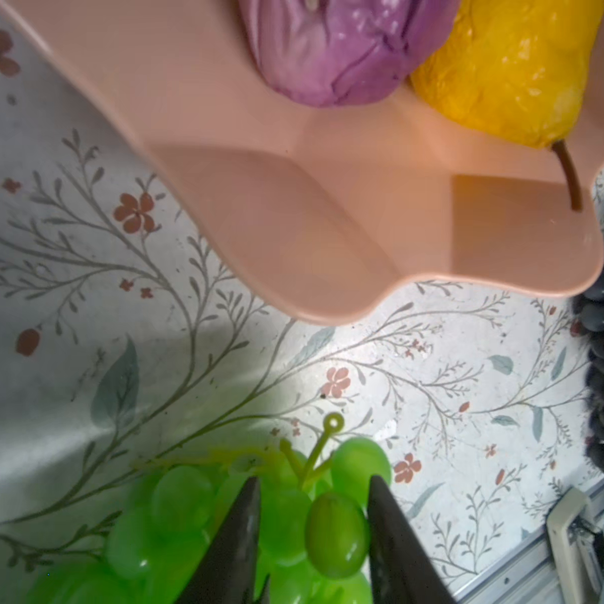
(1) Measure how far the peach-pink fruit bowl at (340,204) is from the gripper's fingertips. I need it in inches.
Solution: 3.1 inches
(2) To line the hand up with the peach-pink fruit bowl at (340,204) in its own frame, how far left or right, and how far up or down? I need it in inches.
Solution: right 0.4 inches, then up 2.6 inches
